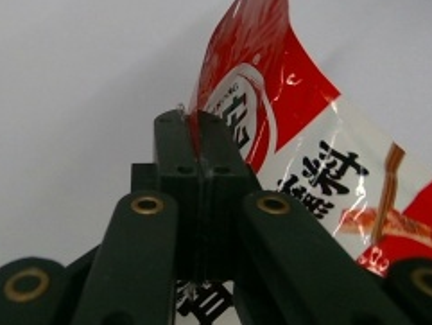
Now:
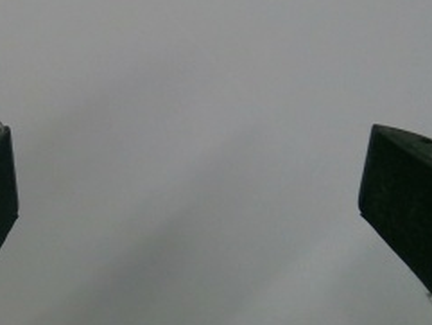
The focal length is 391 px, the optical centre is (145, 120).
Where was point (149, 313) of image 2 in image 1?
hidden
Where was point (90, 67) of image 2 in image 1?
[99, 92]
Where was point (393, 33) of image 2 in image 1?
[337, 48]
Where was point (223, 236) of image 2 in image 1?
hidden
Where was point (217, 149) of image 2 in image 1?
hidden
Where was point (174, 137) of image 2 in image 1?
hidden
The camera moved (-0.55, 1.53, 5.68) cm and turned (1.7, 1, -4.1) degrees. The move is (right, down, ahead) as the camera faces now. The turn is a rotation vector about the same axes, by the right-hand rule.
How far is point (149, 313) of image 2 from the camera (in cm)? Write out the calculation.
In image 1: hidden, so can't triangulate
Depth by eye ≈ 14.0 cm
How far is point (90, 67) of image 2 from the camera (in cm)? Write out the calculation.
In image 1: (99, 92)
Lens distortion: small
Corrected for the turn = (99, 92) rotated by (-1.7, -1, 4.1) degrees = (94, 100)
Shift in y = 100 - 67 = 33 px
Pixels from centre = 100 - 120 = -20 px
Depth = (focal length × move down - pixels from centre × move ahead) / shift = (391 × 1.53 - (-20) × 5.68) / 33 = (598.23 - (-113.6)) / 33 = 711.83 / 33 = 21.6 cm
